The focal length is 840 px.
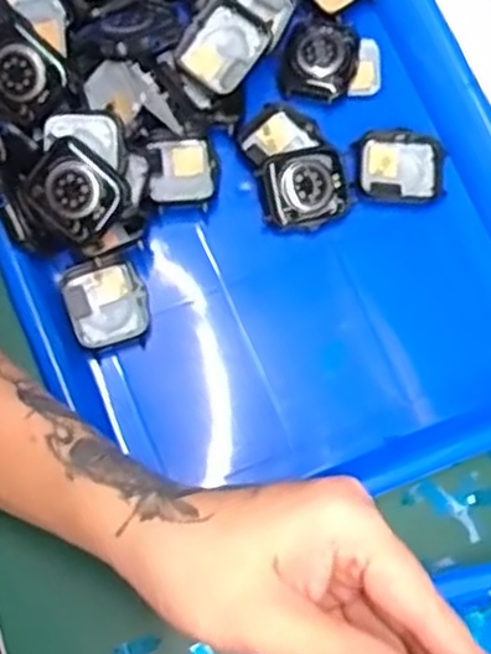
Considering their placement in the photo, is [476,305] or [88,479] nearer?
[88,479]

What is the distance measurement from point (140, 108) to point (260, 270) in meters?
0.097

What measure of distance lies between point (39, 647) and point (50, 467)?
0.111 metres

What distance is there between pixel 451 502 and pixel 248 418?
4.18 inches

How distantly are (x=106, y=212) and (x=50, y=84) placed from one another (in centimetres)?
6.9

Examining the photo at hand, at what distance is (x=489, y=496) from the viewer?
40.3 centimetres

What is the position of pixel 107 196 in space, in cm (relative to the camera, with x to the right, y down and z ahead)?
(-6.3, -5.9, 38.9)

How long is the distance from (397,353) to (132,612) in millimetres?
180

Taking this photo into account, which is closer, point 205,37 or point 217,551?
point 217,551

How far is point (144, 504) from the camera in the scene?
29.8 cm

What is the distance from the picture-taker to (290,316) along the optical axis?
0.424 m

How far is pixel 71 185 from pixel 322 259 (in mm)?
130

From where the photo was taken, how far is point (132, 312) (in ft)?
1.337

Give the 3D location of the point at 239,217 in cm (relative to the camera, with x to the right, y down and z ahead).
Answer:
(-0.3, -5.5, 43.3)

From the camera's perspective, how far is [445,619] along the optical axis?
0.269m

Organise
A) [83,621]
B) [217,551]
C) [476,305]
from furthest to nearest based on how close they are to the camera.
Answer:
1. [476,305]
2. [83,621]
3. [217,551]

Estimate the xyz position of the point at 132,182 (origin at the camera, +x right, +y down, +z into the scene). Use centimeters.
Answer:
(-5.4, -6.8, 40.2)

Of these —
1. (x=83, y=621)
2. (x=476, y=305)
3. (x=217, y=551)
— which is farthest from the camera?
(x=476, y=305)

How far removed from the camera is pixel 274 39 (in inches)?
17.05

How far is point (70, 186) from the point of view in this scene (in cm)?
38.5

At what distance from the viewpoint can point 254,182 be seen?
16.83 inches

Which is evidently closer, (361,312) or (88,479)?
(88,479)

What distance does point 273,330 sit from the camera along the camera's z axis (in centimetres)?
42.1
